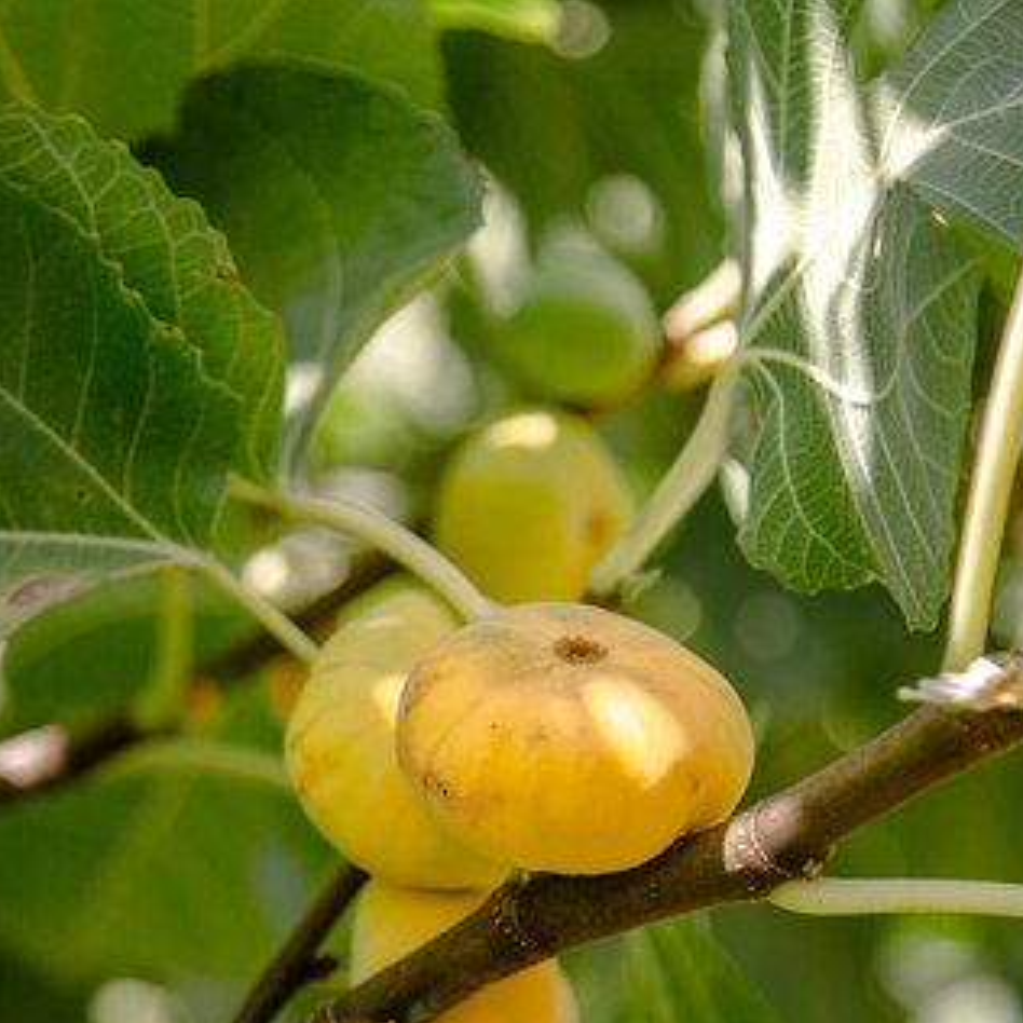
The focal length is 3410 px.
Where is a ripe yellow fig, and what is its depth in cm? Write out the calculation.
Location: (571, 739)
Opposite edges: (403, 717), (752, 762)
Apparent size = sqrt((752 - 403)^2 + (762 - 717)^2) = 352 px
Real size: about 4.5 cm
Depth = focal length * real size / apparent size = 3410 * 4.5 / 352 = 43.6 cm
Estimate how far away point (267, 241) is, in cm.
58.8
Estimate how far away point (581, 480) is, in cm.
61.5
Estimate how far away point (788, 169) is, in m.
0.513
